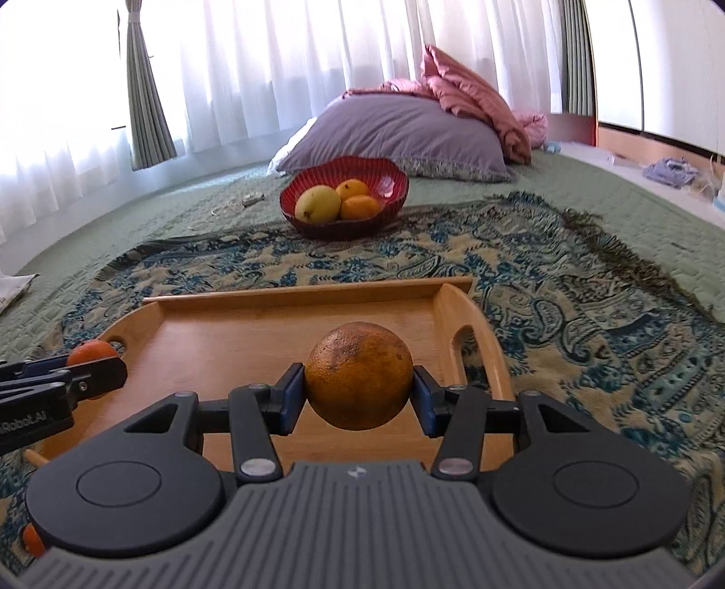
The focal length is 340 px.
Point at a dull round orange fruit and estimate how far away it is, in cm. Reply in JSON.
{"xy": [358, 371], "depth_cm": 11.9}
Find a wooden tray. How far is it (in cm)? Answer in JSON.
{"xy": [210, 344], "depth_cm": 30.0}
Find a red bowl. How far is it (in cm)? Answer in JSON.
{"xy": [384, 176], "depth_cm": 57.4}
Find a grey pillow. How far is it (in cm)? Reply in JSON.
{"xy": [411, 132], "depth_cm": 82.8}
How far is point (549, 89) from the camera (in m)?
1.27
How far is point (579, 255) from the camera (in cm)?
37.2
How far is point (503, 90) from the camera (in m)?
1.31
